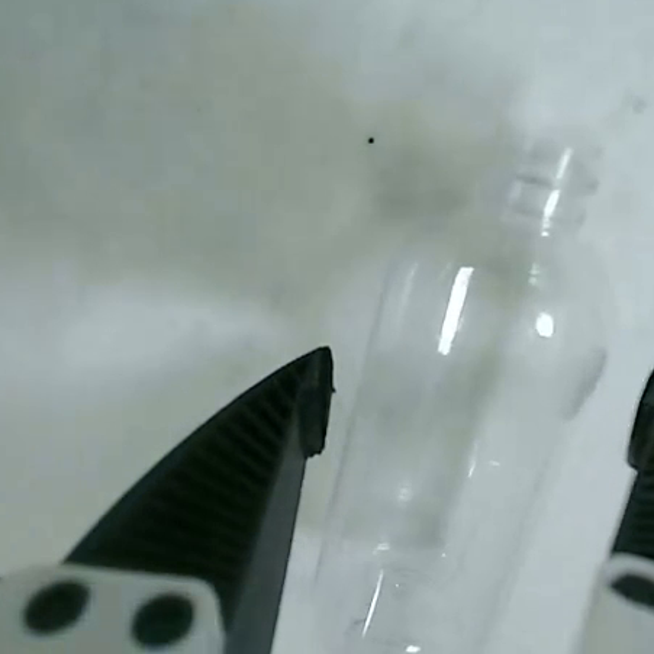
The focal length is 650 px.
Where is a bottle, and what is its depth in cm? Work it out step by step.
Location: (485, 357)
Endpoints: (362, 374), (561, 428)
Span in the image = sqrt((561 - 362)^2 + (428 - 374)^2) = 206 px
Actual span ≈ 5.5 cm
Depth = focal length * actual span / span in the image = 650 * 5.5 / 206 = 17.4 cm
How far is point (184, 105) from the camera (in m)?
0.142
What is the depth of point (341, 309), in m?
0.159
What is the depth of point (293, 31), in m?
0.139
